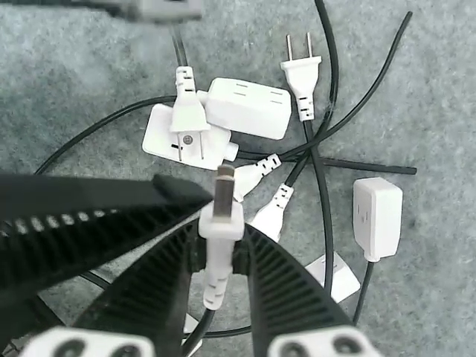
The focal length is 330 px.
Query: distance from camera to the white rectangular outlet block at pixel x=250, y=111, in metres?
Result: 0.191 metres
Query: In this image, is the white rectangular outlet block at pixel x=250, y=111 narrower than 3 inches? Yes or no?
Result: yes
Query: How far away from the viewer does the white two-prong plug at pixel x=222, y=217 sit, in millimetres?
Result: 124 millimetres
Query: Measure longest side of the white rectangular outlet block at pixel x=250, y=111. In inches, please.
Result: 2.1 inches
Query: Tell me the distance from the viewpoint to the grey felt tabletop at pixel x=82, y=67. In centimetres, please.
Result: 20.7 centimetres
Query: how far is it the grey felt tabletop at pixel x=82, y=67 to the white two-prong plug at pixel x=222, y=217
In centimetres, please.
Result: 14.8 centimetres
